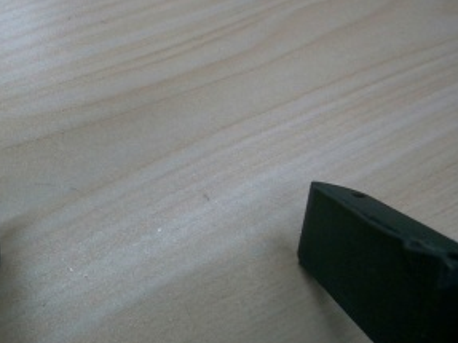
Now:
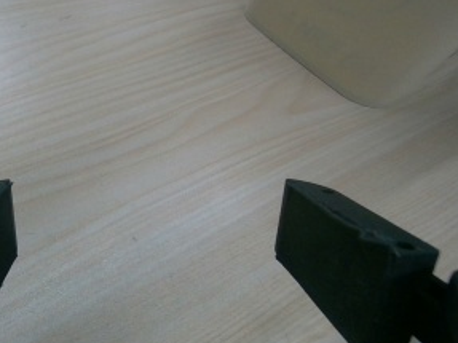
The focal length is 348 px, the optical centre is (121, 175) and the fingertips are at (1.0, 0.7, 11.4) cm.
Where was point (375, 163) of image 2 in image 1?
out of view
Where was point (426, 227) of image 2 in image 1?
out of view
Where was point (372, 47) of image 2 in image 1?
out of view
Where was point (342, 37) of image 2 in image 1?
out of view
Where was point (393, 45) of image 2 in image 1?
out of view
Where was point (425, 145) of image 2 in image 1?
out of view
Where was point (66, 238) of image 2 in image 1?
[99, 193]
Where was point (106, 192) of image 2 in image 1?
[161, 126]
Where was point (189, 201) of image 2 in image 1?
[291, 141]
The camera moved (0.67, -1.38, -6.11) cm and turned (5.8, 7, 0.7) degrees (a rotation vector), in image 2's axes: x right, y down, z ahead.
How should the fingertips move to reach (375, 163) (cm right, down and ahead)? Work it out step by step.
In image 1: out of view, so can't triangulate
Depth by eye ≈ 21.4 cm
Right of the camera ≈ 15.8 cm
Down from the camera ≈ -0.8 cm
Offset = (right, down, depth) - fingertips = (15.8, -0.8, 21.4) - (1.0, 0.7, 11.4) = (14.8, -1.5, 10.0) cm
Between the fingers? no
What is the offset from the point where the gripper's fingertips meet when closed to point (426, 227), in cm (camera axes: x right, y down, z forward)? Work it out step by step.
In image 1: out of view, so can't triangulate
Depth by eye ≈ 19.1 cm
Right of the camera ≈ 17.0 cm
Down from the camera ≈ 2.9 cm
Offset = (right, down, depth) - fingertips = (17.0, 2.9, 19.1) - (1.0, 0.7, 11.4) = (16.0, 2.2, 7.7) cm
Between the fingers? no
